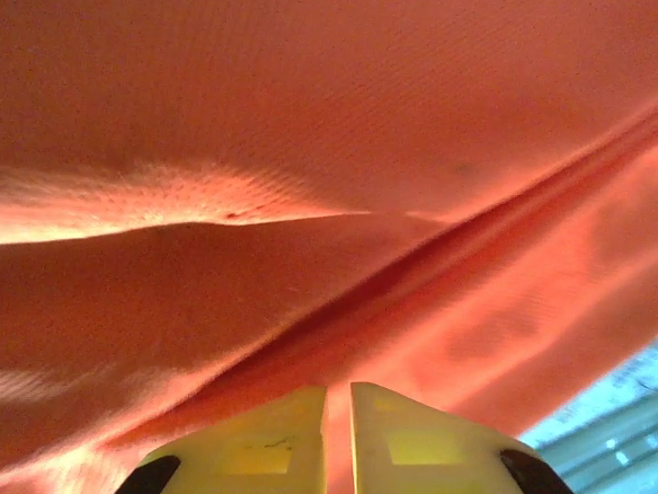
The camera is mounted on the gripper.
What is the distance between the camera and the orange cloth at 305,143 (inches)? 3.2 inches
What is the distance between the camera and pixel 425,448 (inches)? 2.8 inches
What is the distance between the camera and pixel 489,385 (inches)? 6.1 inches
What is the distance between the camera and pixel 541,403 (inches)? 6.7 inches
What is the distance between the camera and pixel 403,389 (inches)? 5.2 inches
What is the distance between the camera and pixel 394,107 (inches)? 3.4 inches
